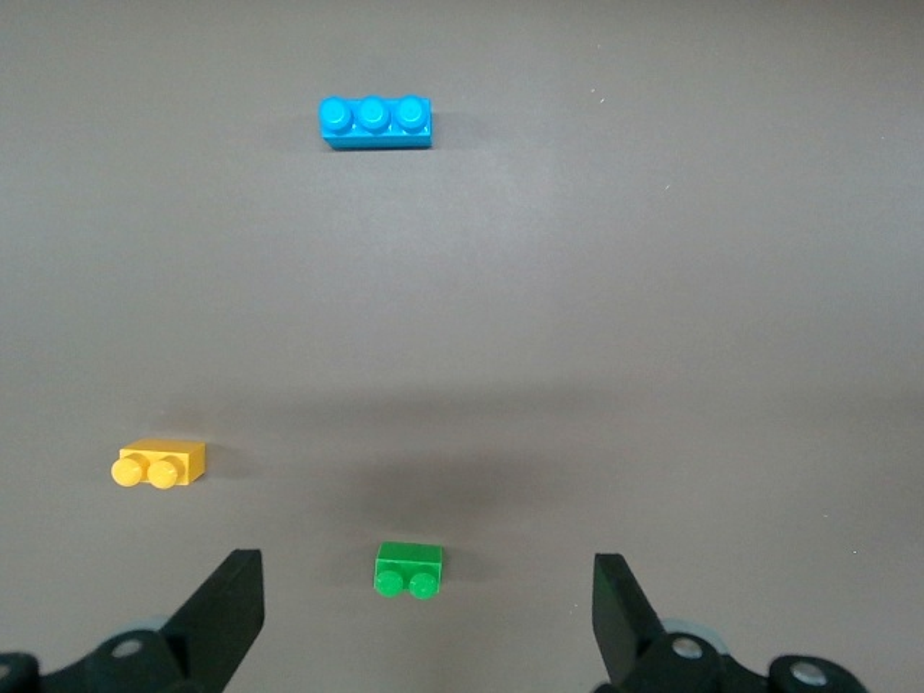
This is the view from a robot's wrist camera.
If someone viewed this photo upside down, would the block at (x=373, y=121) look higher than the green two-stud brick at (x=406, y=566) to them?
No.
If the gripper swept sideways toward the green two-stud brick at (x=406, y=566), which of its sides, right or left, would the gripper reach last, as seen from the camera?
Left.
